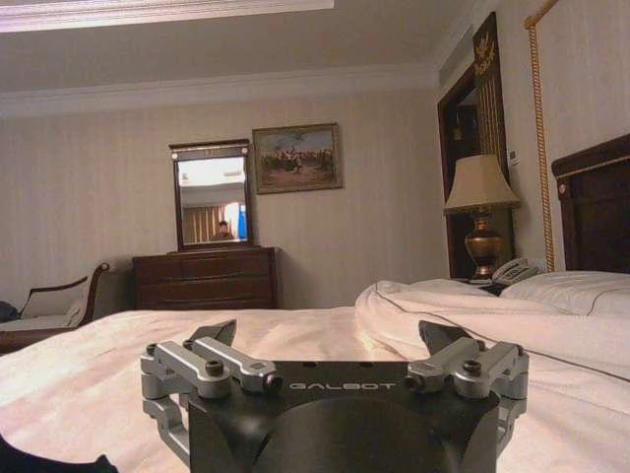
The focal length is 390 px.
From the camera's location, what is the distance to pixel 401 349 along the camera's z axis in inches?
29.13

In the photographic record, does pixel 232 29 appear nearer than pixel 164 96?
Yes

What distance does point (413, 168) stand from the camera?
11.354ft

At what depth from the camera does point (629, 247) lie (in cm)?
140.7

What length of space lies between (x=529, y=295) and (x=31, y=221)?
3915 mm

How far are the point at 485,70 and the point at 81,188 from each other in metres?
3.407

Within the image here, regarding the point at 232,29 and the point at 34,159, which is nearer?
the point at 232,29

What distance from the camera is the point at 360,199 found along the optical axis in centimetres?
346.0

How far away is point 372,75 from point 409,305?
3.084 m

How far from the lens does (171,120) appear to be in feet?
11.382

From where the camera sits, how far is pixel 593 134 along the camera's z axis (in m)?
1.600

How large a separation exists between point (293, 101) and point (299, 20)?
846 mm

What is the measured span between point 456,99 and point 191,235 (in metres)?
2.516

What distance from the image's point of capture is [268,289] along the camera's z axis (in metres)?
3.004

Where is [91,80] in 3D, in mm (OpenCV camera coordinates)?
(-1897, -1367, 3296)

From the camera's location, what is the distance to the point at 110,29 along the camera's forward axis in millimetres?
2600

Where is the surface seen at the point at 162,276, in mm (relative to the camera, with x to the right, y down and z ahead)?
(-1155, 296, 3003)

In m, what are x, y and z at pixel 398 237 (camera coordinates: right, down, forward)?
(0.783, -0.005, 3.448)

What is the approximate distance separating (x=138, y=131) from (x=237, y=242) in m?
1.360

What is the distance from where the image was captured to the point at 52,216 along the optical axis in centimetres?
344.3
